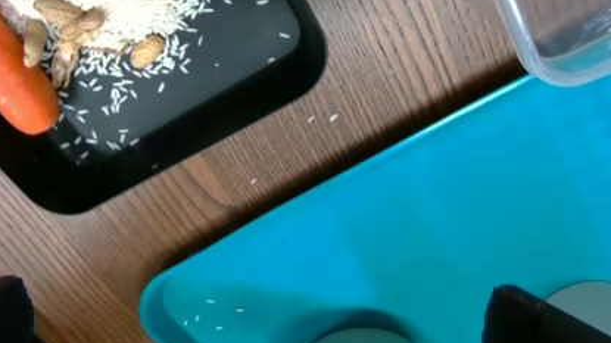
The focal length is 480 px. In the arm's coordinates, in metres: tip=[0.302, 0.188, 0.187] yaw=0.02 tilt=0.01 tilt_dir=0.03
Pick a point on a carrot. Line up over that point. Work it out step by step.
Carrot: pixel (16, 86)
Going straight down, the gripper lands at: (254, 42)
Error right in the picture: about -0.124 m
Error up in the picture: about -0.018 m
Picture right, in the arm's axes = (cos(yaw), sin(yaw)) = (cos(0.02), sin(0.02)) = (1.000, 0.020)
Picture up, in the arm's axes = (-sin(yaw), cos(yaw)) = (-0.020, 1.000)
Move = error right * picture right + error up * picture up = -0.124 * (1.000, 0.020) + (-0.018) * (-0.020, 1.000) = (-0.124, -0.020) m
Target = tip + move = (0.302, 0.188) + (-0.124, -0.020) = (0.178, 0.168) m
Length of the move = sqrt((-0.124)^2 + (-0.020)^2) = 0.126 m
Lined up already (within 0.02 m)? 0.126 >= 0.02, so no
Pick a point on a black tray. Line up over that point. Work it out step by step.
Black tray: pixel (239, 86)
Going straight down, the gripper lands at: (254, 42)
Error right in the picture: about -0.009 m
Error up in the picture: about -0.026 m
Picture right, in the arm's axes = (cos(yaw), sin(yaw)) = (cos(0.02), sin(0.02)) = (1.000, 0.020)
Picture up, in the arm's axes = (-sin(yaw), cos(yaw)) = (-0.020, 1.000)
Move = error right * picture right + error up * picture up = -0.009 * (1.000, 0.020) + (-0.026) * (-0.020, 1.000) = (-0.008, -0.026) m
Target = tip + move = (0.302, 0.188) + (-0.008, -0.026) = (0.294, 0.162) m
Length of the move = sqrt((-0.008)^2 + (-0.026)^2) = 0.027 m
Lined up already (within 0.02 m)? 0.027 >= 0.02, so no
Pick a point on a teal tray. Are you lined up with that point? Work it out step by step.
Teal tray: pixel (557, 190)
Going straight down, the gripper lands at: (254, 42)
Error right in the picture: about 0.199 m
Error up in the picture: about -0.095 m
Picture right, in the arm's axes = (cos(yaw), sin(yaw)) = (cos(0.02), sin(0.02)) = (1.000, 0.020)
Picture up, in the arm's axes = (-sin(yaw), cos(yaw)) = (-0.020, 1.000)
Move = error right * picture right + error up * picture up = 0.199 * (1.000, 0.020) + (-0.095) * (-0.020, 1.000) = (0.201, -0.091) m
Target = tip + move = (0.302, 0.188) + (0.201, -0.091) = (0.503, 0.097) m
Length of the move = sqrt(0.201^2 + (-0.091)^2) = 0.221 m
Lined up (within 0.02 m)? 0.221 >= 0.02, so no
